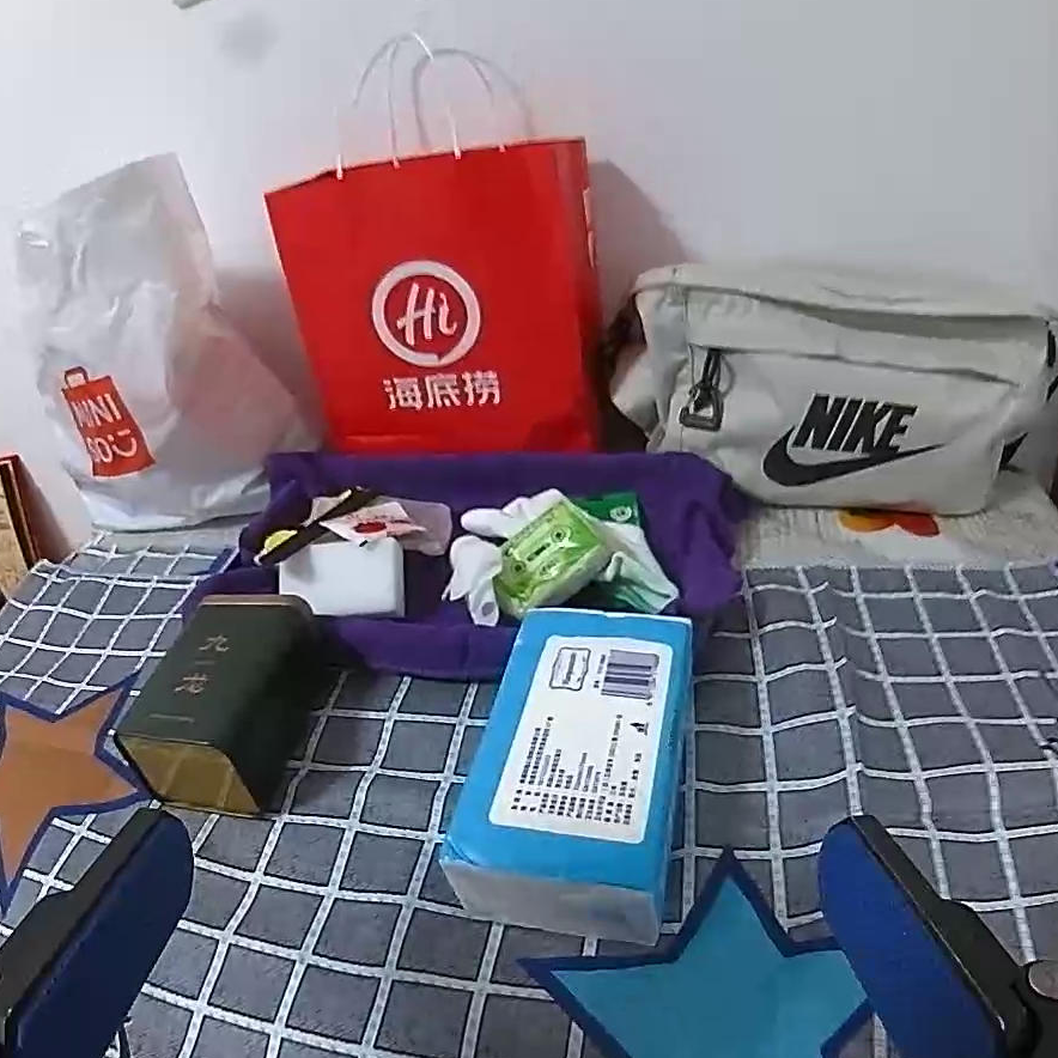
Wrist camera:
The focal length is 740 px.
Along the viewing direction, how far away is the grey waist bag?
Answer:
479mm
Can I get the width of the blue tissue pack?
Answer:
91mm
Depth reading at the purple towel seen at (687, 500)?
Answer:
498mm
